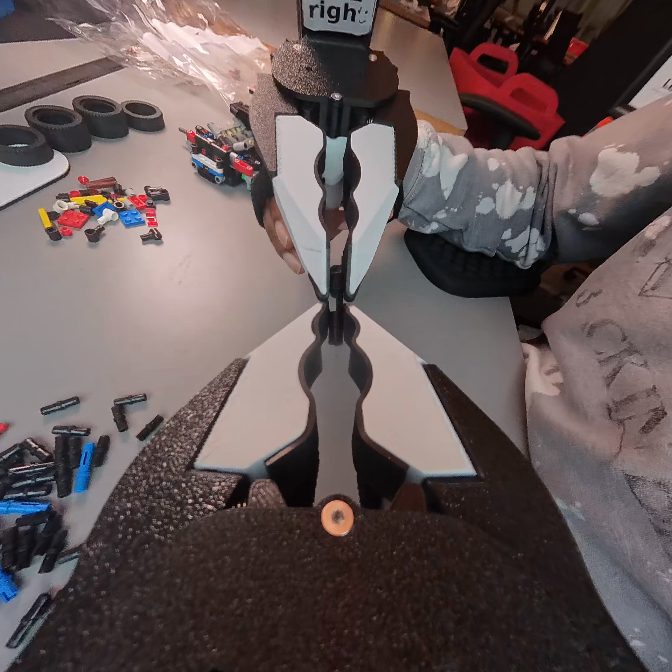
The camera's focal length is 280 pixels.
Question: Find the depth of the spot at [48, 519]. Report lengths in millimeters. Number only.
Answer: 133

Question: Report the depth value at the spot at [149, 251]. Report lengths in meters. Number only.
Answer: 0.241

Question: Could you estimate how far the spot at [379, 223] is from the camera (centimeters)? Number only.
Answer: 13.9

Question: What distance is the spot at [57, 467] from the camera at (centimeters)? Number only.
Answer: 14.6

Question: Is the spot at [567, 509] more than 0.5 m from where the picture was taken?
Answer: No

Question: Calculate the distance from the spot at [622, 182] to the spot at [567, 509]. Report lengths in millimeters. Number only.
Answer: 284

